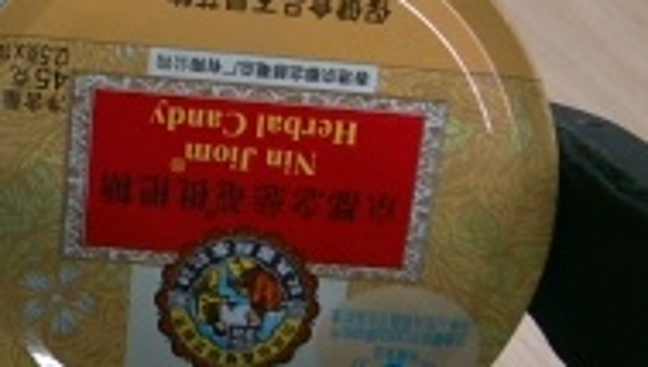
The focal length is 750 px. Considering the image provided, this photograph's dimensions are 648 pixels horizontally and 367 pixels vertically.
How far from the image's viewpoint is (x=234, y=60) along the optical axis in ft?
0.251

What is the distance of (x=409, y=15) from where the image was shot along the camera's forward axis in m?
0.079

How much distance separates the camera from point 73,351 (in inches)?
3.23

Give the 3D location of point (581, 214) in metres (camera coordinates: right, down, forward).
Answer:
(0.027, 0.003, 0.090)

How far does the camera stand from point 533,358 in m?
0.287

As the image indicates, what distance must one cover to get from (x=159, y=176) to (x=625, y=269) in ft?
0.158

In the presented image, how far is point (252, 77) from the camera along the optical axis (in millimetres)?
77

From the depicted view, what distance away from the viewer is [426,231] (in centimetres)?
8.6

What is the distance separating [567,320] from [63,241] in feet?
0.190

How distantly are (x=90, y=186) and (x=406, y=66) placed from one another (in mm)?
36

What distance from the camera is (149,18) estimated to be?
2.90 inches

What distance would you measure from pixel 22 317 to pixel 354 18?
49 millimetres

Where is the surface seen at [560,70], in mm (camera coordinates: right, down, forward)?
(81, -41, 281)

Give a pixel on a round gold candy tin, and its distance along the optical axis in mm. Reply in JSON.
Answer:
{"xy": [241, 183], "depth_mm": 80}

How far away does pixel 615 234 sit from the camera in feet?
0.277
